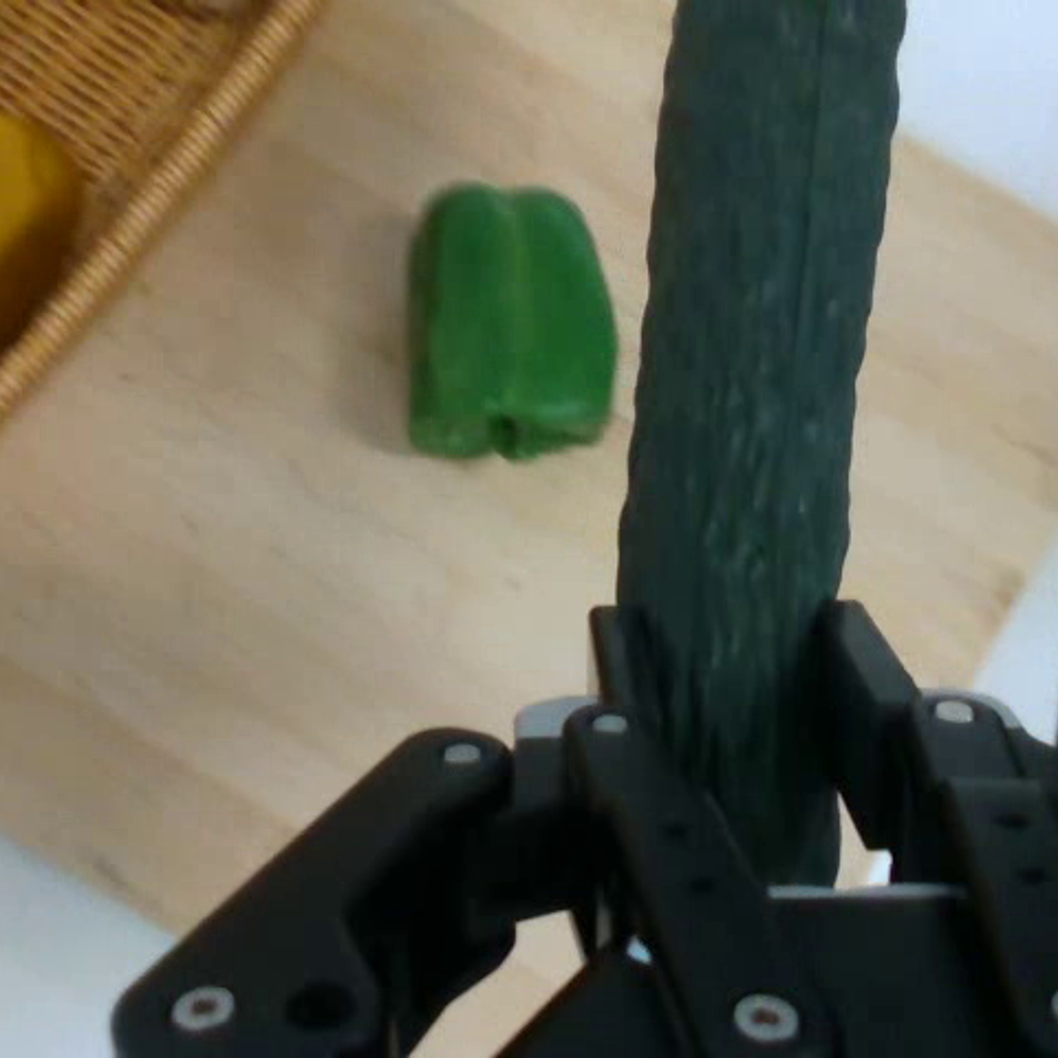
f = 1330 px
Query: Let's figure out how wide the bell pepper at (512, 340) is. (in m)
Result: Looks like 0.060m.
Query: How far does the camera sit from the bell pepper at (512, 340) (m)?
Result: Roughly 0.385m.
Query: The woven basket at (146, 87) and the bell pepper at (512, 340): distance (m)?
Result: I'd say 0.167m.
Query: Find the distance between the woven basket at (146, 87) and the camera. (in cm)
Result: Its depth is about 44.9cm.
